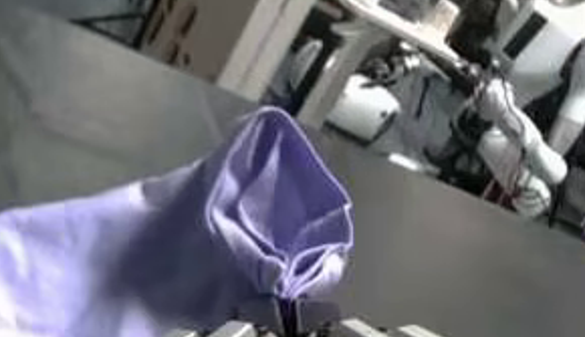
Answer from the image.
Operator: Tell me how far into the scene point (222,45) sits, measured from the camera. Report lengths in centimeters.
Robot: 145
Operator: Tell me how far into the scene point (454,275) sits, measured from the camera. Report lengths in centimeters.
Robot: 62
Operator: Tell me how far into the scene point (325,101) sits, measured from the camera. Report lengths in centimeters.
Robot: 174
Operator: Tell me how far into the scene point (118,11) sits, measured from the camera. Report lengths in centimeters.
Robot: 292
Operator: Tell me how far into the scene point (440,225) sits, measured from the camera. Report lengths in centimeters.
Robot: 69
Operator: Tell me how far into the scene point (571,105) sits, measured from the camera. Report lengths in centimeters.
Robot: 203
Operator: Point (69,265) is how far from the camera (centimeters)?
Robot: 29
